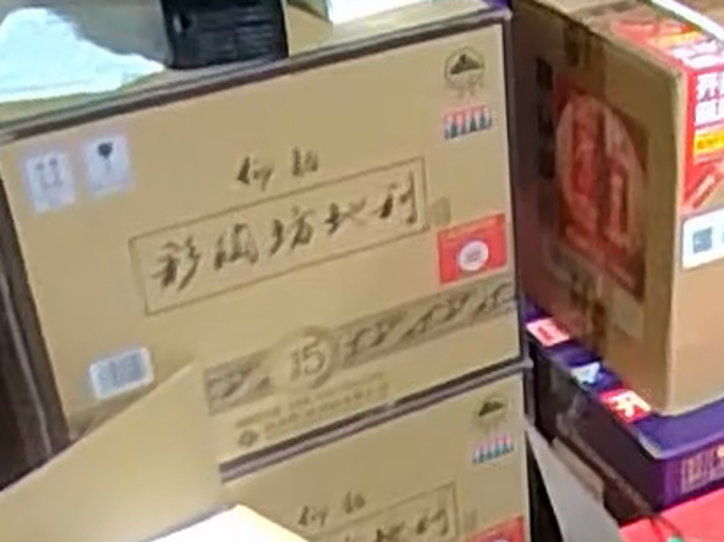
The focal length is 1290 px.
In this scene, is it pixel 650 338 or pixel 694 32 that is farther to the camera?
pixel 650 338

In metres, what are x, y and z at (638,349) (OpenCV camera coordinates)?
(0.217, 0.062, 1.007)

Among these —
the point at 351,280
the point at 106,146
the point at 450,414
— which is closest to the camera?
the point at 106,146

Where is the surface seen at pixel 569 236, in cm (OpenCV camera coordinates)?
(16.9, -2.8, 104.4)

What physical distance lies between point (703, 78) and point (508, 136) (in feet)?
0.617

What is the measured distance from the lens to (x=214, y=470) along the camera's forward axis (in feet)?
3.283

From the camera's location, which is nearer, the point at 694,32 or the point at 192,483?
the point at 694,32

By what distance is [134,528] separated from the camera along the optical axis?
3.133 ft

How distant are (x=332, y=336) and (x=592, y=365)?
221mm

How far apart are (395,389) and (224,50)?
1.064 ft

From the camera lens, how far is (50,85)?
35.15 inches

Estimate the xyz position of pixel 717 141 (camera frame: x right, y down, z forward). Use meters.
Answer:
(0.247, -0.090, 0.878)

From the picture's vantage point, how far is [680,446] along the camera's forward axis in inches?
37.98

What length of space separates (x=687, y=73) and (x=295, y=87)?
268 mm

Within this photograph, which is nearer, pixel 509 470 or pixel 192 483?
pixel 192 483

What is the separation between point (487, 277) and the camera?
1.040 metres

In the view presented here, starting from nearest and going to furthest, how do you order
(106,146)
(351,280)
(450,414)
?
(106,146) → (351,280) → (450,414)

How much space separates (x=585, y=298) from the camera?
1053 mm

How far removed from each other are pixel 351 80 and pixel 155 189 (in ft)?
0.504

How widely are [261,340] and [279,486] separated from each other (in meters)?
0.135

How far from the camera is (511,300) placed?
3.473 ft

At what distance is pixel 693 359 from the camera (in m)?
0.992

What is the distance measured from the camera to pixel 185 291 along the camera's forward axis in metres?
0.924
